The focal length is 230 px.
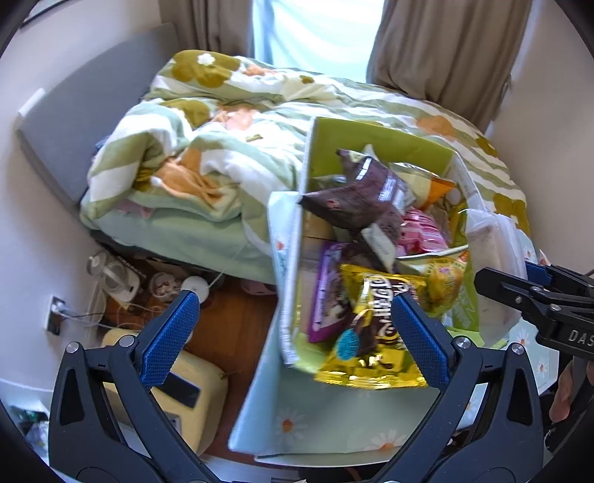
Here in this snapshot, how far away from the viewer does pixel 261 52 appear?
3.681 feet

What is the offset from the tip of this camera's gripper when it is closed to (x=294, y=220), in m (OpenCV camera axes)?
(-0.001, -0.043, 0.065)

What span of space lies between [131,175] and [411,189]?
1.914 feet

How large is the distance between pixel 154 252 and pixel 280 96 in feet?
2.521

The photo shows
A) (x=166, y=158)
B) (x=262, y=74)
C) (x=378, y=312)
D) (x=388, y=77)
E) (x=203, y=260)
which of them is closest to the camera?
(x=378, y=312)

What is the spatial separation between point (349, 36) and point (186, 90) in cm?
95.7

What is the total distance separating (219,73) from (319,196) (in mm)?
855

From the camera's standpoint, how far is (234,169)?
468mm

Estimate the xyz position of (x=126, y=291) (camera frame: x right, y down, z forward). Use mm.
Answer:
(-761, 281, 791)

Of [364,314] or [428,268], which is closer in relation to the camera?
[364,314]

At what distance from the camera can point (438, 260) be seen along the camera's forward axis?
0.209 metres

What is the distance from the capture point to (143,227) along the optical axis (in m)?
0.591

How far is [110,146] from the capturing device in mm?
387

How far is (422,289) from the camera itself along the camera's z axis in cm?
18.8

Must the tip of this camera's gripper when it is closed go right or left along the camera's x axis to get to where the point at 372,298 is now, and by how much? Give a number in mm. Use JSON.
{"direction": "right", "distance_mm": 57}

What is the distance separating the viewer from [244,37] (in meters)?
0.922

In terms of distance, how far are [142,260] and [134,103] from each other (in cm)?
72.3

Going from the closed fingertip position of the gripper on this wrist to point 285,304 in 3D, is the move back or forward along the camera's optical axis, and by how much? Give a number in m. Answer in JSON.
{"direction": "forward", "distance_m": 0.028}

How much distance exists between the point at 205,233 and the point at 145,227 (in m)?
0.215

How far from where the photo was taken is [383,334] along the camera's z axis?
14.1 centimetres

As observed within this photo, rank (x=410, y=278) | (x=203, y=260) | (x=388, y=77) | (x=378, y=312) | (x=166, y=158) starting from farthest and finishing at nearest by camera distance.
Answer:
(x=388, y=77) → (x=203, y=260) → (x=166, y=158) → (x=410, y=278) → (x=378, y=312)

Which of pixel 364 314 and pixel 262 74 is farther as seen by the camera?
pixel 262 74

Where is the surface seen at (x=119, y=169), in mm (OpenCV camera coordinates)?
(-416, -139, 406)

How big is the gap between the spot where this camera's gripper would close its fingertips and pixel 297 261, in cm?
4.9

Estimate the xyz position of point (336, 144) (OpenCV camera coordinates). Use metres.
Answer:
(0.057, -0.120, 0.306)

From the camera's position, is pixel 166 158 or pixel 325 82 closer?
pixel 166 158

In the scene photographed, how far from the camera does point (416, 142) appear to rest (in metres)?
0.294
